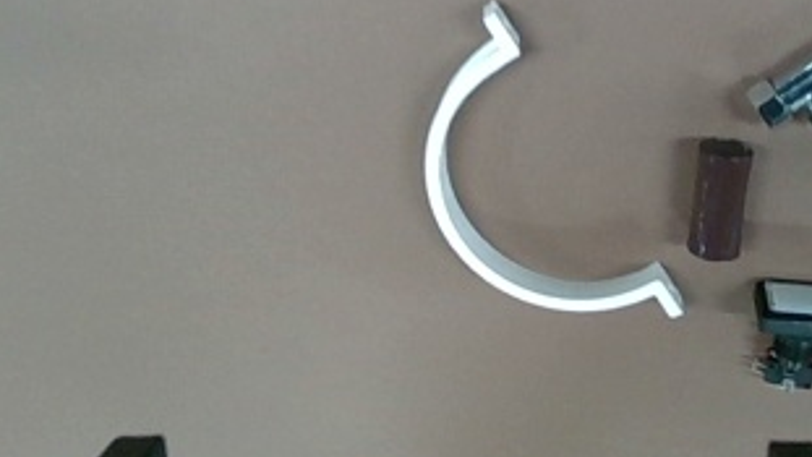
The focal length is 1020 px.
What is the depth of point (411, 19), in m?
0.542
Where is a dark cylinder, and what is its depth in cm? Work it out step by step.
Position in the image: (721, 157)
Edge pixels: (713, 260), (727, 138)
Apparent size = sqrt((727 - 713)^2 + (260 - 138)^2) = 123 px
Physical size: about 6.6 cm
Depth = focal length * physical size / apparent size = 1020 * 6.6 / 123 = 54.7 cm
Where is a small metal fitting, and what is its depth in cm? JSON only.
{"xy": [802, 90], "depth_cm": 51.9}
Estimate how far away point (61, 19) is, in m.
0.556
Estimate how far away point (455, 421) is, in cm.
62.0
